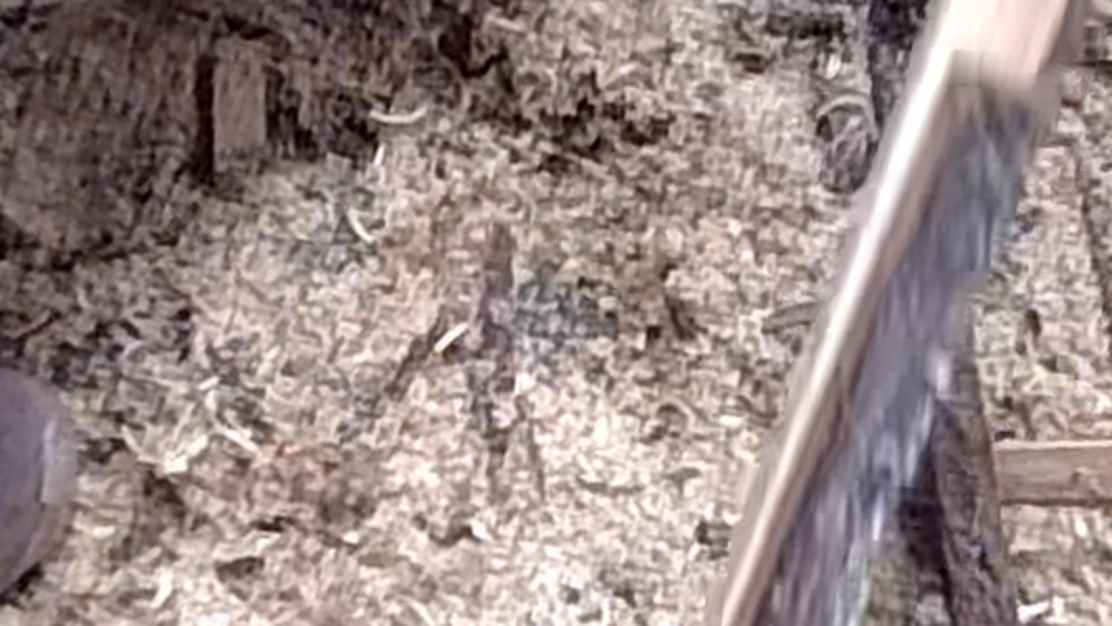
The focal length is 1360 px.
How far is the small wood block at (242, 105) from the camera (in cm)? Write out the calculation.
Opposite edges: (238, 38), (238, 169)
Physical size ≈ 4.2 cm
Size in the image = 169 - 38 = 131 px
Depth = focal length · physical size / size in the image = 1360 · 4.2 / 131 = 43.6 cm
